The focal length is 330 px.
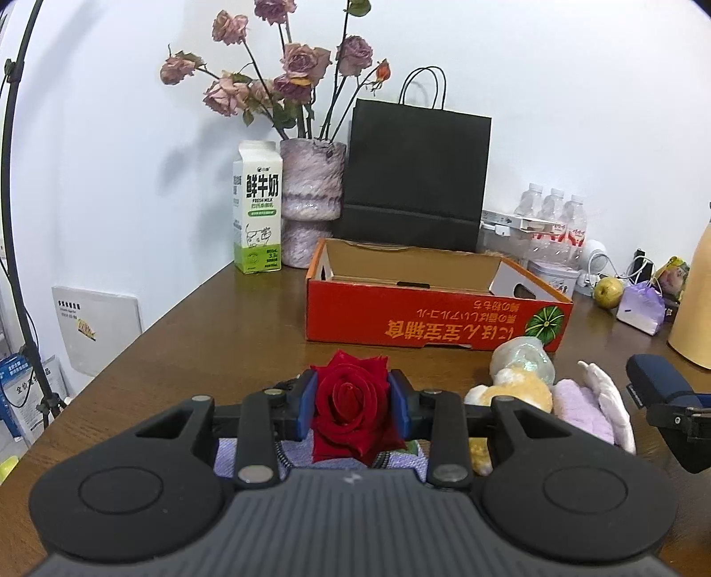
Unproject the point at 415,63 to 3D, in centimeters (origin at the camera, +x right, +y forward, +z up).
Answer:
(12.9, 56.8, 49.1)

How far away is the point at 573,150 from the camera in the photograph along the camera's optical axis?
23.91 inches

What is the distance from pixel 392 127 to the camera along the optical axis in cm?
52.8

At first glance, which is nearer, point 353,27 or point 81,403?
point 81,403

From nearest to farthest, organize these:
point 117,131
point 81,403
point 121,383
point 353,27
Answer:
point 81,403, point 121,383, point 353,27, point 117,131

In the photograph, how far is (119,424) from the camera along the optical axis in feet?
0.653

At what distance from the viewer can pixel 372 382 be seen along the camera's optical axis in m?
0.139

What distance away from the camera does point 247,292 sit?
0.481 m

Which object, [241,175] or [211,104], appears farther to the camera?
[241,175]

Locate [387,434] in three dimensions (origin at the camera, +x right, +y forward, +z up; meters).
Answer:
(0.014, 0.132, -0.059)

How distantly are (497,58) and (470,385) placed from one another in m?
0.692

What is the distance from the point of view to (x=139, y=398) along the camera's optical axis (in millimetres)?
233

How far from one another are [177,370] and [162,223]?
57.2 cm

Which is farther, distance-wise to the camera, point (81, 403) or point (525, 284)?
point (525, 284)

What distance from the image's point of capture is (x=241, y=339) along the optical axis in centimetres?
35.0

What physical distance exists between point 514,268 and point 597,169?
44.0 cm

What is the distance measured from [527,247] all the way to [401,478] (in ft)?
2.112

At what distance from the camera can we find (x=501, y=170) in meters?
0.641

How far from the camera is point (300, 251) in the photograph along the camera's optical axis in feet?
1.977

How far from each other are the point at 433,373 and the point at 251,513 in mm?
294

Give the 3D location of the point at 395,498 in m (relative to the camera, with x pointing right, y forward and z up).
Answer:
(0.007, 0.052, -0.037)

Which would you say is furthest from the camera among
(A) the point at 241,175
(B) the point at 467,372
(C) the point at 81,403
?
(A) the point at 241,175

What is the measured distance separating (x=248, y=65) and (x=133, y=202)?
1.441ft
